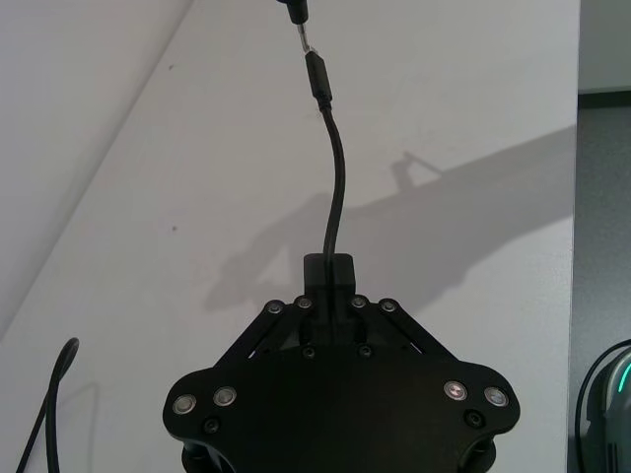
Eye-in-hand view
Distance of the point at column 499, row 253 from the lens in mm?
Answer:
268 millimeters
checking depth order, the point at column 507, row 359 or the point at column 498, row 152 nearer the camera?
Answer:
The point at column 507, row 359
Okay, the point at column 218, row 243 versus the point at column 224, row 401: which one's closer to the camera?
Answer:
The point at column 224, row 401
What is the direct line distance between the point at column 224, row 401 and the point at column 498, row 152 in mm?
Answer:
296 millimeters
How far is the point at column 221, row 297 from where the picture was taken in mm?
Answer:
315 millimeters
Calculate the distance from the point at column 218, row 243 to the point at column 499, row 253. Use mm.
Answer:
230 millimeters
how far between the point at column 221, row 297 and the point at column 539, row 174
Use mm.
Answer:
265 millimeters
How far into the scene is the point at column 539, row 174, counting from the camera in mm?
Answer:
290 millimeters
